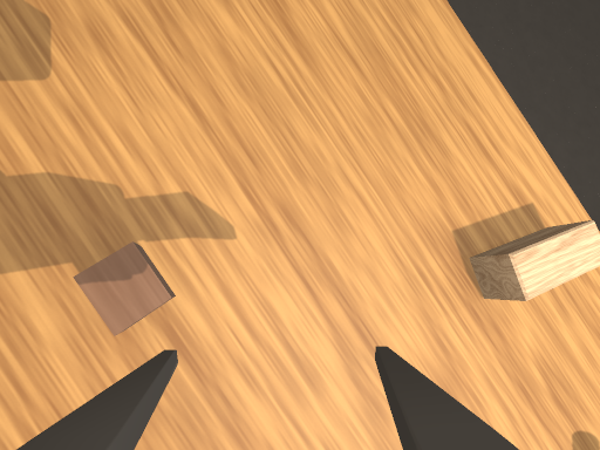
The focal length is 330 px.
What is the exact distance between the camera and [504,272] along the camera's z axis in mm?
215

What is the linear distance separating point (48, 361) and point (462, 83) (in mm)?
337

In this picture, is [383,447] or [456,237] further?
[456,237]

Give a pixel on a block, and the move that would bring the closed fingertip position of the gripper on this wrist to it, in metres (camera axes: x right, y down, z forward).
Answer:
(124, 287), offset (-0.078, -0.014, 0.048)

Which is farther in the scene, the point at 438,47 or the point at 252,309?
the point at 438,47

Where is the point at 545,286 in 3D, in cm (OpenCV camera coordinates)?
(15.8, 4.0, 21.0)

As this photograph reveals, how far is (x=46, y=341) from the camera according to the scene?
166 mm

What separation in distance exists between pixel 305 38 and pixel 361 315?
0.200 m

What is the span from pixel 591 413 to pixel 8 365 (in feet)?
1.252

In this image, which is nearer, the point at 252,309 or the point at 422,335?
the point at 252,309

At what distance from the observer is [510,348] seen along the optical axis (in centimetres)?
23.8

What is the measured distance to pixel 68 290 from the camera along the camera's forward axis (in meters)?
0.172

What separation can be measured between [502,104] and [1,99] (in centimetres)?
35.1

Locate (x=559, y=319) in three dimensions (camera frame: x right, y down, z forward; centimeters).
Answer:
(20.3, 7.4, 25.5)

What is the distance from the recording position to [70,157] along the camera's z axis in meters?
0.183

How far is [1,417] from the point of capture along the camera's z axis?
0.512 feet

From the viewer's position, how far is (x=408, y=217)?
23.4 centimetres

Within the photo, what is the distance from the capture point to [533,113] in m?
1.467
